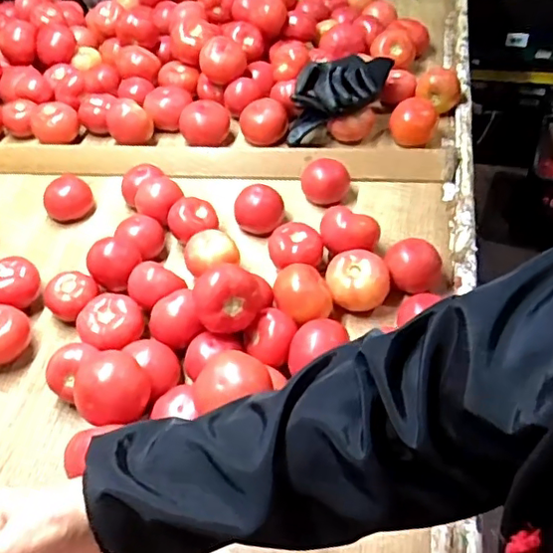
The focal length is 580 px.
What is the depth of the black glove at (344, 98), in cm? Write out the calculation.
Opposite edges: (292, 123), (393, 66)
Physical size ≈ 18.9 cm
Apparent size = √((393 − 292)² + (123 − 66)²) = 116 px
Depth = focal length × physical size ÷ apparent size = 580 × 18.9 ÷ 116 = 94.5 cm
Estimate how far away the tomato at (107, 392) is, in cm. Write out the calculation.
Opposite edges: (73, 388), (151, 388)
Physical size ≈ 8.2 cm
Apparent size = 151 − 73 = 78 px
Depth = focal length × physical size ÷ apparent size = 580 × 8.2 ÷ 78 = 61.0 cm
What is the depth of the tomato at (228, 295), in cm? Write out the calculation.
Opposite edges: (193, 300), (265, 300)
Physical size ≈ 8.1 cm
Apparent size = 265 − 193 = 72 px
Depth = focal length × physical size ÷ apparent size = 580 × 8.1 ÷ 72 = 65.2 cm
